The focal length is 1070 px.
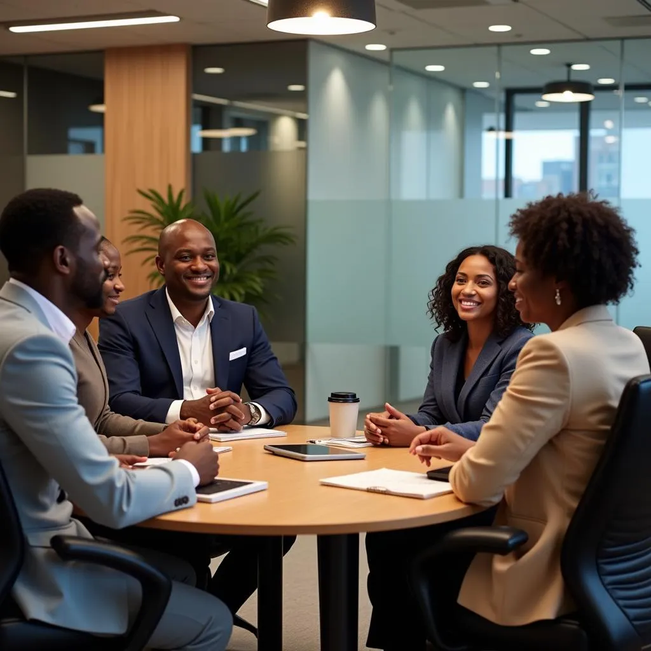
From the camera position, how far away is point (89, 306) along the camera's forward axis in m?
2.44

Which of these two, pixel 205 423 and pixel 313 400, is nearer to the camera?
pixel 205 423

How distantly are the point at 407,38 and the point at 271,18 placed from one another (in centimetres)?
492

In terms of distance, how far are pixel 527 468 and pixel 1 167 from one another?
8.70 metres

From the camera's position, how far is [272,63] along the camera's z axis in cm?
892

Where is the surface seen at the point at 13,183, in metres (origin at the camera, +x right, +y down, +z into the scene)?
(-2.96, -1.35, 10.14)

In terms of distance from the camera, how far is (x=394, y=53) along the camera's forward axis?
350 inches

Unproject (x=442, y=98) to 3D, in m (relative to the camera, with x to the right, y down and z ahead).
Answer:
(0.96, -1.87, 8.80)

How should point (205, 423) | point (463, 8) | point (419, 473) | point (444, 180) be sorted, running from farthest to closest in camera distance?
1. point (444, 180)
2. point (463, 8)
3. point (205, 423)
4. point (419, 473)

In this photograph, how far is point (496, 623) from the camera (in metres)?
2.45

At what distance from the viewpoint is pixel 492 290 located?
3703 mm

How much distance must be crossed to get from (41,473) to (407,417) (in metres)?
1.49

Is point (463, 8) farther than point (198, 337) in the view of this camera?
Yes

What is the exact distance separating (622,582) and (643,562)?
3.4 inches

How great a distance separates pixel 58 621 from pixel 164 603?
0.73 feet

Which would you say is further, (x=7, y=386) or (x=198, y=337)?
(x=198, y=337)

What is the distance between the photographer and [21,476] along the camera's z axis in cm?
225

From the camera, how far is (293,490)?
2.64 metres

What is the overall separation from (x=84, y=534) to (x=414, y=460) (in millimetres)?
1087

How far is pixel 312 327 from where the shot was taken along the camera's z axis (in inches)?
359

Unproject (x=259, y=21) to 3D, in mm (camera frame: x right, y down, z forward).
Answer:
(-501, -2287, 8055)

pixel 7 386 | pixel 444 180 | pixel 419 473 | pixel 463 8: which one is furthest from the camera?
pixel 444 180

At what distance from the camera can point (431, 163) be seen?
8906 mm
